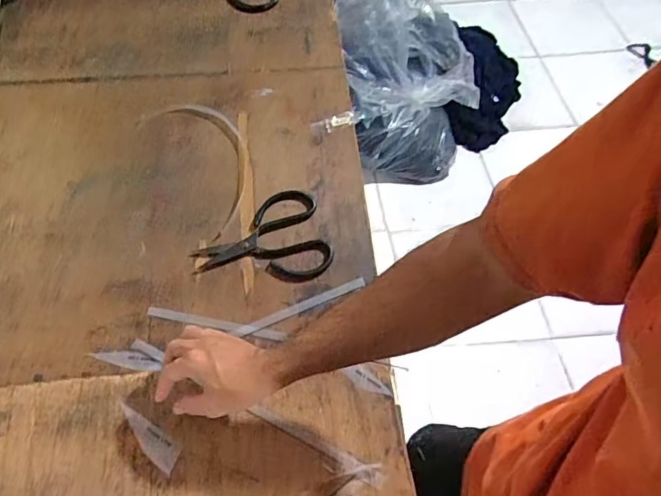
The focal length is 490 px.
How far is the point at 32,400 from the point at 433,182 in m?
1.49

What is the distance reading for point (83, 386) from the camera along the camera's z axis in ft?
1.90

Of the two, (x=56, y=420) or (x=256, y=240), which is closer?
(x=56, y=420)

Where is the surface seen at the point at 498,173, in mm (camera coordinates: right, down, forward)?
(607, -278, 1915)

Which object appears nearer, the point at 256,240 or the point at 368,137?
the point at 256,240

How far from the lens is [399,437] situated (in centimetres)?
60.1

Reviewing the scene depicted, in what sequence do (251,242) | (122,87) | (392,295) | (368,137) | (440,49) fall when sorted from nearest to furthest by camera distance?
1. (392,295)
2. (251,242)
3. (122,87)
4. (368,137)
5. (440,49)

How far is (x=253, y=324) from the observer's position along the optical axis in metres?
0.65

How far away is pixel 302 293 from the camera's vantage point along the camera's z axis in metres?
0.67

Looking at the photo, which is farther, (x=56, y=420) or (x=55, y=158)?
(x=55, y=158)

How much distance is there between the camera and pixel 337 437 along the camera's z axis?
586 mm

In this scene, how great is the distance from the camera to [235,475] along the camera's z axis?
556 millimetres

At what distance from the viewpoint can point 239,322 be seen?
0.64 m

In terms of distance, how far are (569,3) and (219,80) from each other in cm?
218.4

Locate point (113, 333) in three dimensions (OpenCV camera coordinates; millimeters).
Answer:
(-287, 113, 614)

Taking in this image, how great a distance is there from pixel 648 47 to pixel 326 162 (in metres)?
2.12

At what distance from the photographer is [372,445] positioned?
587 mm

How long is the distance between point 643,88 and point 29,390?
0.67 metres

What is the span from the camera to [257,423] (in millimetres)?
586

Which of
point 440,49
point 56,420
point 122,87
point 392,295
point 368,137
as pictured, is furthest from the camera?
point 440,49

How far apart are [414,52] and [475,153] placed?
0.43 m

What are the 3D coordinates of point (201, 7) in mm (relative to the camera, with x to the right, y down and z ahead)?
(-229, -421, 832)

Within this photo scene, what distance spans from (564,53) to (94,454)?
232.4 centimetres
